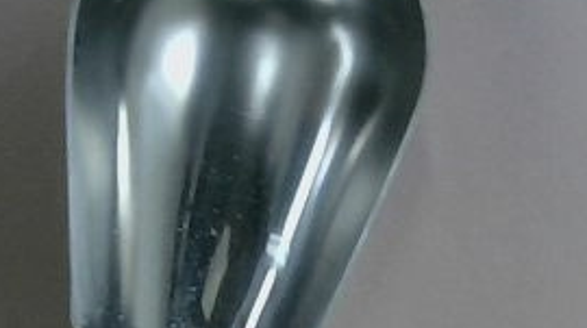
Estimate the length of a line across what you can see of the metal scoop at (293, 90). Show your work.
Real size ≈ 9.5 cm
Opposite edges: (69, 76), (416, 99)
Apparent size = √((416 − 69)² + (99 − 76)²) = 348 px
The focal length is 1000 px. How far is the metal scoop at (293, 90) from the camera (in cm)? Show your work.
Depth = focal length × real size / apparent size = 1000 × 9.5 / 348 = 27.3 cm
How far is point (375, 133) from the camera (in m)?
0.284
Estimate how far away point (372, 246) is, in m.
0.313
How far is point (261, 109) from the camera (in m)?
0.287
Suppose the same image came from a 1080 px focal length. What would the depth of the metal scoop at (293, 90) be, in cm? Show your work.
Depth = focal length × real size / apparent size = 1080 × 9.5 / 348 = 29.5 cm
